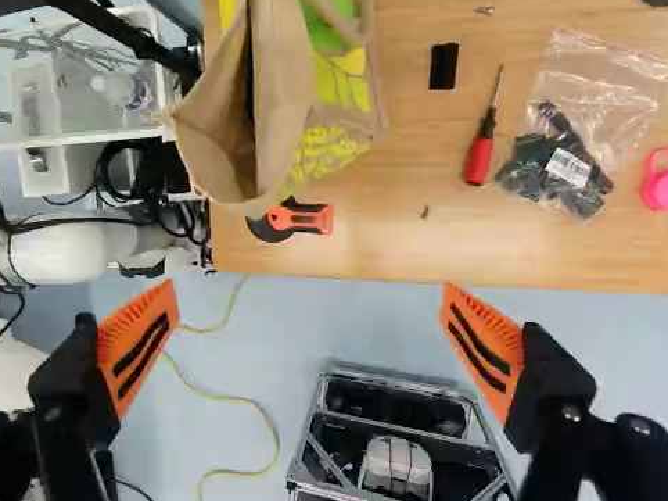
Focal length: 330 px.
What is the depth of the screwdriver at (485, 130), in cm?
45.2
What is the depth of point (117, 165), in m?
0.837
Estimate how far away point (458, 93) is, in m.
0.466
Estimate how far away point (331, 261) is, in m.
0.529
